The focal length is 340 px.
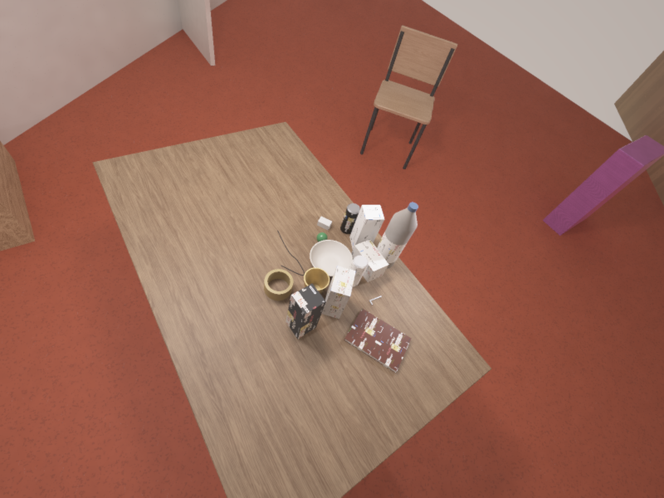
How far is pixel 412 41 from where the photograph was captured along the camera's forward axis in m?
2.431

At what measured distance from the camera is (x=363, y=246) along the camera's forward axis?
1.236m

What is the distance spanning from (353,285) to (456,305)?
1.173m

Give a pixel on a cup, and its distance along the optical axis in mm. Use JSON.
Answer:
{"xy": [316, 279], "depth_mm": 1172}

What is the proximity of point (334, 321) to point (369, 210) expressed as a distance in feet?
1.335

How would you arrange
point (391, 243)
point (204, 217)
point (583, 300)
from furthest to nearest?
point (583, 300)
point (204, 217)
point (391, 243)

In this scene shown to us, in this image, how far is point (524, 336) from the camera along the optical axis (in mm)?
2076

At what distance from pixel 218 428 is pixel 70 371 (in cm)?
107.7

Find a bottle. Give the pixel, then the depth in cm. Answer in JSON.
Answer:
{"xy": [398, 233], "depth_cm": 112.4}

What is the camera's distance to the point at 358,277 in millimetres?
1163

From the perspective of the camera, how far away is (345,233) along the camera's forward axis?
4.425ft

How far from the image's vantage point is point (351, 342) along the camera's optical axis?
42.48 inches

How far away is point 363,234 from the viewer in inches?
48.64

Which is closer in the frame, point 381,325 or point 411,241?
point 381,325

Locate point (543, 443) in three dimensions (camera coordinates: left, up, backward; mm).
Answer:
(-1085, -1000, -1721)

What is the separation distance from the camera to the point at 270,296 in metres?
1.117

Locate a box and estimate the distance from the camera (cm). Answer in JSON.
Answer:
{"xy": [373, 259], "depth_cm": 120.9}

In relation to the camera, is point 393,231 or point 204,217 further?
point 204,217

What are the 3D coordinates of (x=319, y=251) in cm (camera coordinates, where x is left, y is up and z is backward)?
(4.8, -1.1, -126.0)

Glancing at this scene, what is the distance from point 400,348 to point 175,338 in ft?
2.299
